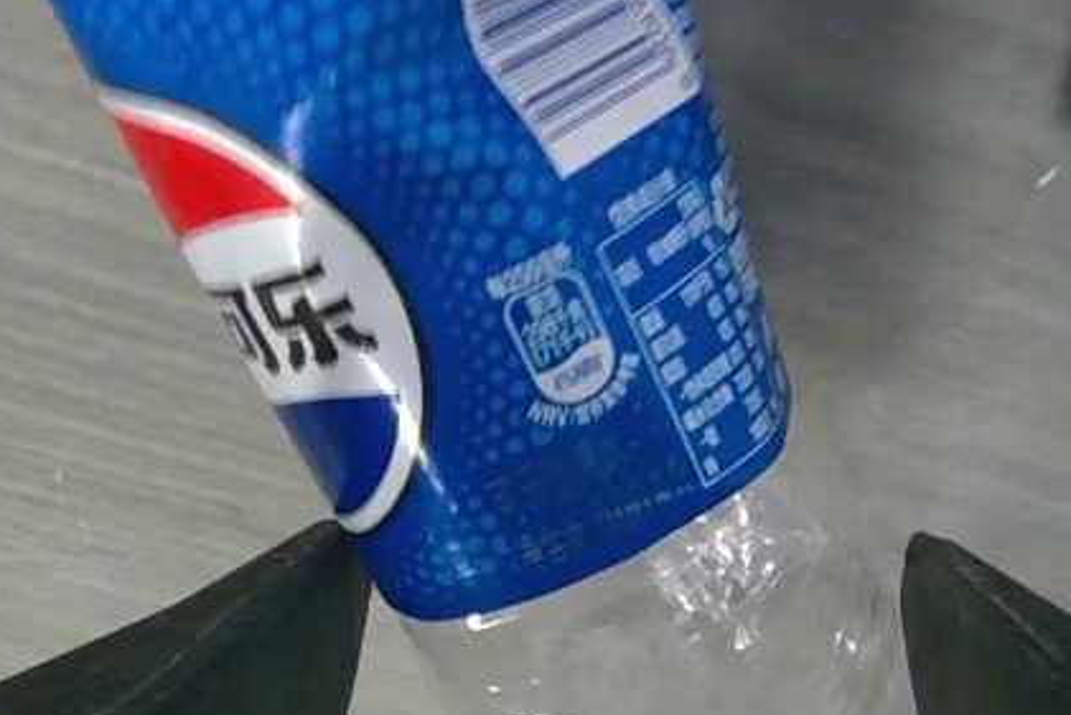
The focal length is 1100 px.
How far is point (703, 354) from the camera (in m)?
0.112
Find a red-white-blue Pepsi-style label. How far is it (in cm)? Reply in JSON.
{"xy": [385, 29], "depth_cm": 9.5}
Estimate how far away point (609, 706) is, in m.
0.127
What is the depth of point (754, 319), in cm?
11.7
